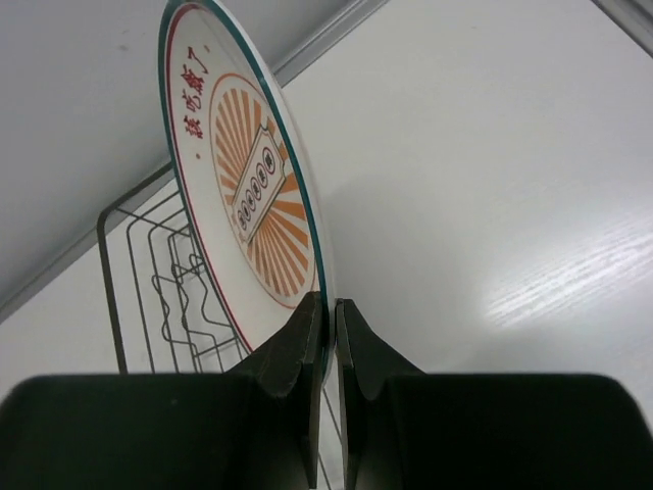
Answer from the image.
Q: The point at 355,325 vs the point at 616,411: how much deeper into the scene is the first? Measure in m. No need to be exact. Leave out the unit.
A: 0.08
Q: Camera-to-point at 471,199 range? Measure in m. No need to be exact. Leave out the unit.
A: 0.41
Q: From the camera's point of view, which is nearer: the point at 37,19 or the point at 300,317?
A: point at 300,317
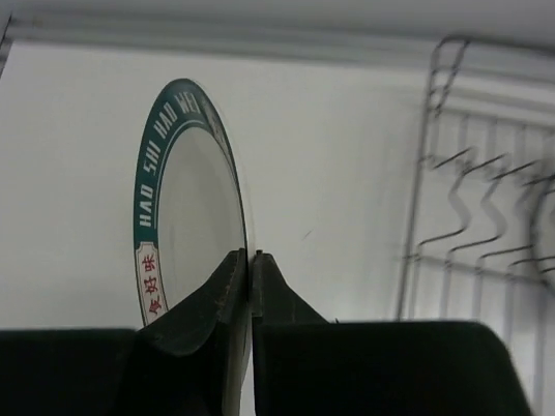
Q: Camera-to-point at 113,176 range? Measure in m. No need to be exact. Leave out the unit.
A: 0.46
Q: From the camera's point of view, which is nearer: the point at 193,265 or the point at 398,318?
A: point at 193,265
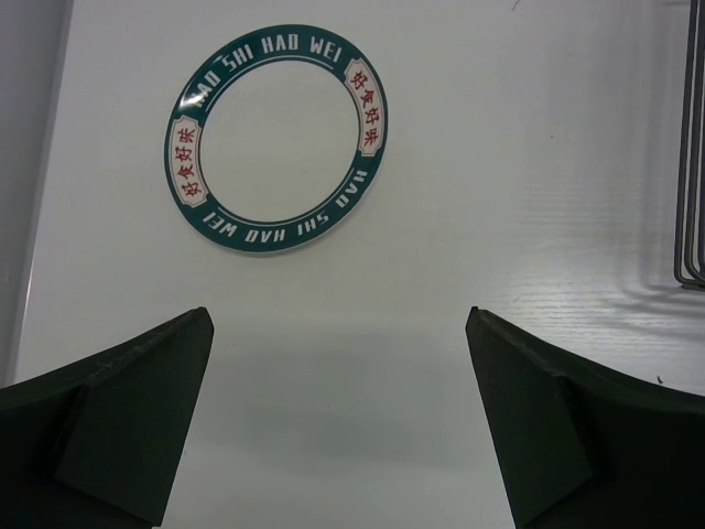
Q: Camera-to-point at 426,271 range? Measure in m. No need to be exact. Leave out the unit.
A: 0.30
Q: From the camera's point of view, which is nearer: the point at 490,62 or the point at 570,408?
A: point at 570,408
